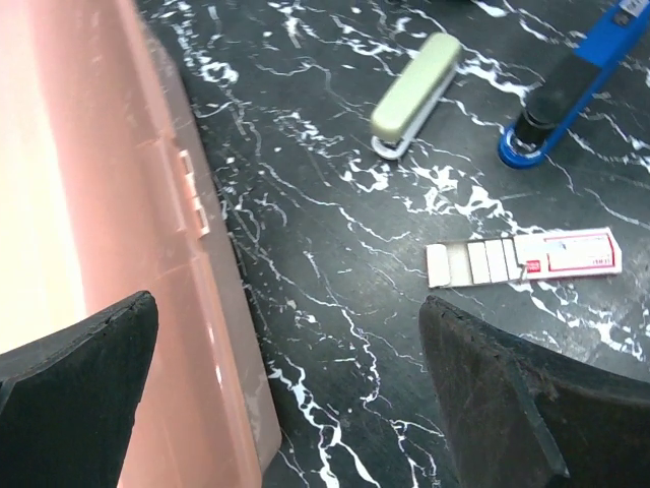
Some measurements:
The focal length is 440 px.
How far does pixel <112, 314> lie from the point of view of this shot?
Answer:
About 11.5 centimetres.
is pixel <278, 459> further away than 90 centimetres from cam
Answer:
No.
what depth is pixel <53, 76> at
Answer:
About 23.9 centimetres.
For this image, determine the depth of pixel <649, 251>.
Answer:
About 34.4 centimetres.
